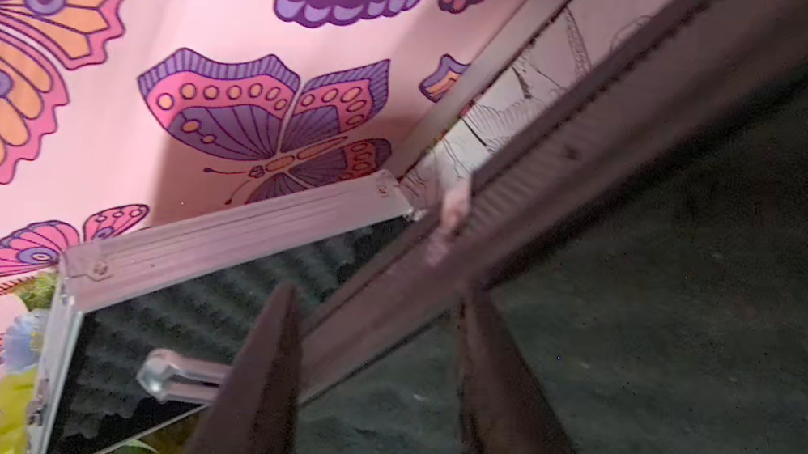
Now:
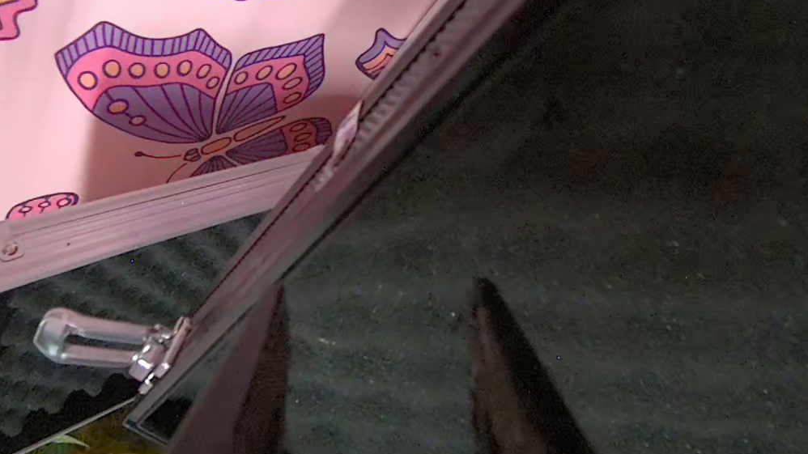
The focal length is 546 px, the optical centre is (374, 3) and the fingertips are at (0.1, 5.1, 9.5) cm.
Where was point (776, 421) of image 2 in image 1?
out of view
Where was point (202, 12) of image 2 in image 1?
[275, 38]
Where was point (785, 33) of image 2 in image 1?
out of view
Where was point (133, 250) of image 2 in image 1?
[211, 272]
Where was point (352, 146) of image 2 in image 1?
[468, 224]
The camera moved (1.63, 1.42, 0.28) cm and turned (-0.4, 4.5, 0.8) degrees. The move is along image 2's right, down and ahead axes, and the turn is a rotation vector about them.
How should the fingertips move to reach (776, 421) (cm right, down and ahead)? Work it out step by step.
In image 1: out of view, so can't triangulate
Depth ~ 12.7 cm
Right of the camera ~ 9.4 cm
Down from the camera ~ 9.1 cm
From the fingertips = (right, down, depth) - fingertips = (9.4, 9.1, 12.7) - (0.1, 5.1, 9.5) = (9.3, 4.0, 3.2) cm
Would the fingertips close on that exact spot? no
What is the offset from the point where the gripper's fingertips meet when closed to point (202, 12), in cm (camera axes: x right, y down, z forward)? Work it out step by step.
In image 1: (275, 38)
Lens distortion: small
Corrected for the turn = (275, 38) rotated by (0.4, -4.5, -0.8) degrees = (231, 36)
Shift in x = 231 - 202 = 29 px
Pixels from centre = 231 - 374 = -143 px
Depth = (focal length * move right - pixels from centre * move ahead) / shift = (546 * 1.63 - (-143) * 0.28) / 29 = (889.98 - (-40.04)) / 29 = 930.02 / 29 = 32.1 cm
Right of the camera = (x - centre x) * depth / focal length = (202 - 374) * 32.1 / 546 = -10.1 cm
Down from the camera = (y - centre y) * depth / focal length = (12 - 3) * 32.1 / 546 = 0.5 cm
From the fingertips = (right, down, depth) - fingertips = (-10.1, 0.5, 32.1) - (0.1, 5.1, 9.5) = (-10.2, -4.6, 22.6) cm
Would the fingertips close on that exact spot? no
